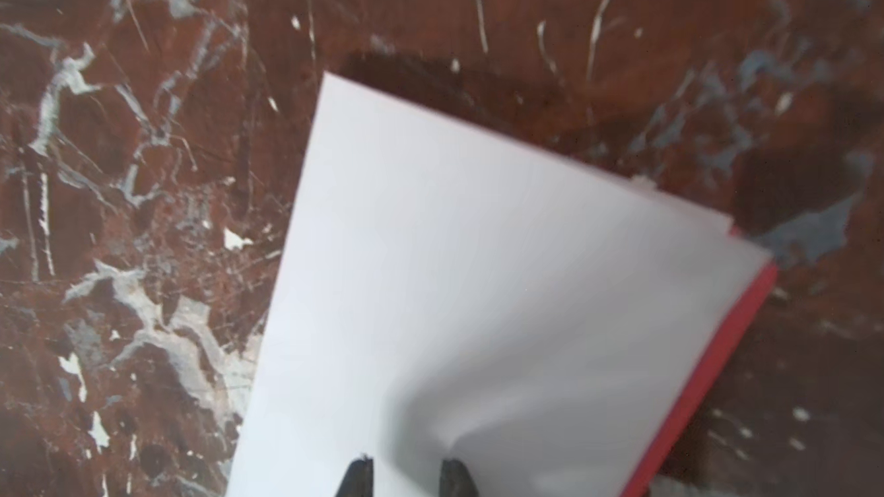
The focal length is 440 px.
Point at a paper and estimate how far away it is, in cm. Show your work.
Position in the image: (502, 303)
Opposite edges: (268, 322), (657, 461)
Size in the image = √((657 - 268)² + (461 - 322)²) = 413 px
Actual size ≈ 9.1 cm
Distance from the camera = focal length · actual size / size in the image = 440 · 9.1 / 413 = 9.7 cm
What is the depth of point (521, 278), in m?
0.087
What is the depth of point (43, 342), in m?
0.160
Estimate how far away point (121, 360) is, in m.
0.146
